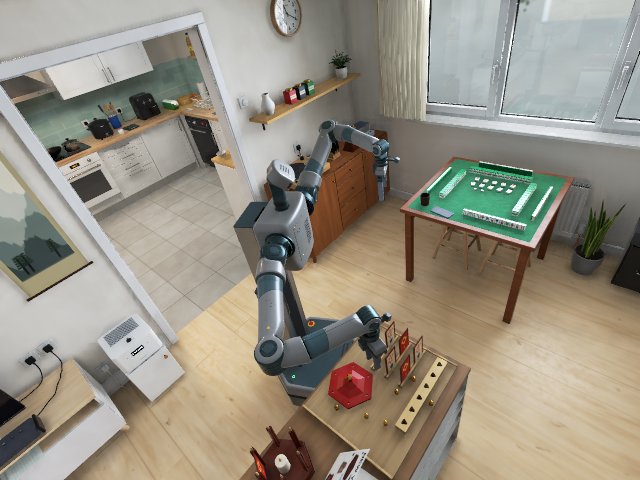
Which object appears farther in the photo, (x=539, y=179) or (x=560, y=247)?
(x=560, y=247)

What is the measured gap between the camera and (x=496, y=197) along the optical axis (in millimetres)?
2406

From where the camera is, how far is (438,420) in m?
1.361

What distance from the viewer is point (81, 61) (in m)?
4.153

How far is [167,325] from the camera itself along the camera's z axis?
273.7 cm

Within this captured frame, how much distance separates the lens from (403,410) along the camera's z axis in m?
1.404

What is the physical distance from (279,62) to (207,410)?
265.0 centimetres

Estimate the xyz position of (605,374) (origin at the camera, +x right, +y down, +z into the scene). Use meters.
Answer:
(1.735, 0.817, 2.102)

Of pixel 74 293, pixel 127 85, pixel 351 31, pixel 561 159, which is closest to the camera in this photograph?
pixel 74 293

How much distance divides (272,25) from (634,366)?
131.69 inches

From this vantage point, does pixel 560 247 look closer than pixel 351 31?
Yes

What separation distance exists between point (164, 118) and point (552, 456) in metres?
5.311

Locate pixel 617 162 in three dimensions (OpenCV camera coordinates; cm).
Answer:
(208.9, -54.4, 242.9)

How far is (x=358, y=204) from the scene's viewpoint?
346.7cm

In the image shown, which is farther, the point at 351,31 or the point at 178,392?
the point at 351,31

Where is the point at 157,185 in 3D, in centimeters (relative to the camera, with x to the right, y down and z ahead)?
(-240.4, -80.6, 511.7)

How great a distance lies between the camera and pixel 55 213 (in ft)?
6.424

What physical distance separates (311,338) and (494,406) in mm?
1593

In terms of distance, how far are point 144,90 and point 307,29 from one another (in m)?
3.315

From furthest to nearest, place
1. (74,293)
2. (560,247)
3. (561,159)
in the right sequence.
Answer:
(560,247) → (561,159) → (74,293)

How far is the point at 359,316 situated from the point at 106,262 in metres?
1.882

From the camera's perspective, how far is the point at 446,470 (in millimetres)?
1860

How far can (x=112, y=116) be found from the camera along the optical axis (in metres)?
4.688
